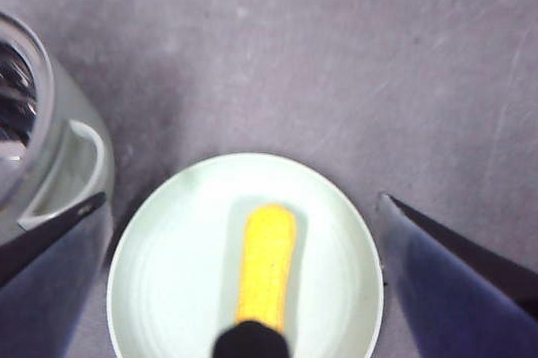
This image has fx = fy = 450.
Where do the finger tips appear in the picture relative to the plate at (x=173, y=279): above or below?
above
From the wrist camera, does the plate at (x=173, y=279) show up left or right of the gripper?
left
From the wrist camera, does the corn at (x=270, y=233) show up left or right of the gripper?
right
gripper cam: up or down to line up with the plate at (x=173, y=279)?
down
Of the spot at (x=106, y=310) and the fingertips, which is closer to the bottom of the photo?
the spot at (x=106, y=310)
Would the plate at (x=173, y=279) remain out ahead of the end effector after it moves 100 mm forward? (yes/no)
yes
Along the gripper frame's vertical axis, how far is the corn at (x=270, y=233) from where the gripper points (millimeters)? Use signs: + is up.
-128
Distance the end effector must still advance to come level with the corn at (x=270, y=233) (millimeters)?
162
